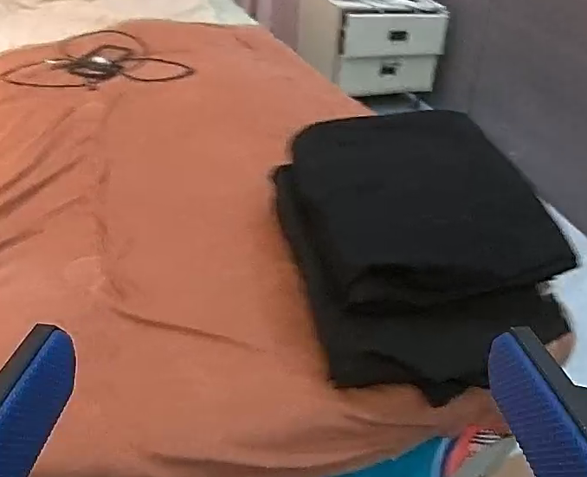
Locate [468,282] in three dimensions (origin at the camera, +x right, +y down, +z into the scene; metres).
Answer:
(0.131, 0.035, 0.389)

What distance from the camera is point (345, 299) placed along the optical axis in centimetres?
40.2

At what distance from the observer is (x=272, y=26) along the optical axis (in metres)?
1.769

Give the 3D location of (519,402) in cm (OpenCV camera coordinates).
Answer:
(4.7, 3.5, 10.3)

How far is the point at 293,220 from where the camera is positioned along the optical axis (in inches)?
19.67

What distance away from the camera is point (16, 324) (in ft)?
1.375

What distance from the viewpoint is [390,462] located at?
1.386ft

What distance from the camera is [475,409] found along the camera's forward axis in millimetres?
427

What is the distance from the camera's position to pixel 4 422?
0.275ft

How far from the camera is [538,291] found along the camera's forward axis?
433mm

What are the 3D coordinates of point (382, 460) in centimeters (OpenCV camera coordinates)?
(7.3, 18.4, 41.5)

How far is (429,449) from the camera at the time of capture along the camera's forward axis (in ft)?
1.418
